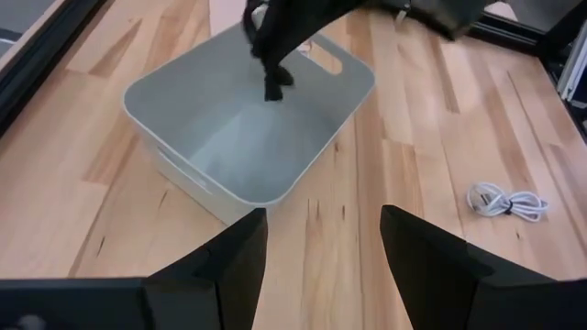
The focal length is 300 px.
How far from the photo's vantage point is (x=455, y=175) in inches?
14.22

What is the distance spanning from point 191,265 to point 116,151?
0.250m

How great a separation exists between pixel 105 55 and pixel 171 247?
22.8 cm

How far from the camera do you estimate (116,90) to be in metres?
0.300

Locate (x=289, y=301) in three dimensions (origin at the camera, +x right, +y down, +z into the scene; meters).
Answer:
(-0.006, 0.109, 0.241)

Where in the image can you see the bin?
[174,151]

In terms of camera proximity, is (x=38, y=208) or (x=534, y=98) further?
(x=534, y=98)

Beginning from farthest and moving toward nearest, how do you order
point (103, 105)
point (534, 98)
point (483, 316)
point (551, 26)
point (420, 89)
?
point (551, 26) > point (534, 98) > point (420, 89) > point (103, 105) > point (483, 316)

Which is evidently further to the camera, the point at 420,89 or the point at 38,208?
the point at 420,89

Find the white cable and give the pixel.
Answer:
[506, 201]

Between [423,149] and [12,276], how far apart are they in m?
0.404

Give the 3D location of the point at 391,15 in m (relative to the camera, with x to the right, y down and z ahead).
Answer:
(0.167, -0.269, 0.520)

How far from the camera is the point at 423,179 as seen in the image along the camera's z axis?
34.6 centimetres

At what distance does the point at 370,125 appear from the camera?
0.368m

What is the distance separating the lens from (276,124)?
327 millimetres

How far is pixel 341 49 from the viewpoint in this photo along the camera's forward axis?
0.299 meters

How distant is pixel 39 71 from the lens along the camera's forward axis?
279 millimetres

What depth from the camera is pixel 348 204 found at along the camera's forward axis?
0.303 metres

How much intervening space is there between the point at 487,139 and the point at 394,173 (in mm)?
178
